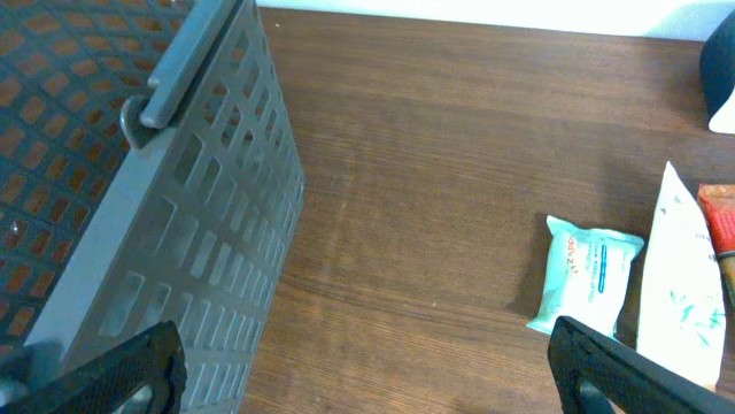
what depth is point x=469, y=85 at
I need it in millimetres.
About 483 millimetres.
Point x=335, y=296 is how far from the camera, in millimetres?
Estimated at 388 millimetres.
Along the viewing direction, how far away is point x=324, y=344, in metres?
The camera is 0.370 metres from point x=324, y=344.
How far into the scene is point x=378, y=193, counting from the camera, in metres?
It's 0.433 metres away.
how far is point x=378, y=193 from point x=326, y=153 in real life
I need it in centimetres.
About 8.7 centimetres, straight-line.
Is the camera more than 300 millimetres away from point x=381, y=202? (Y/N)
Y.
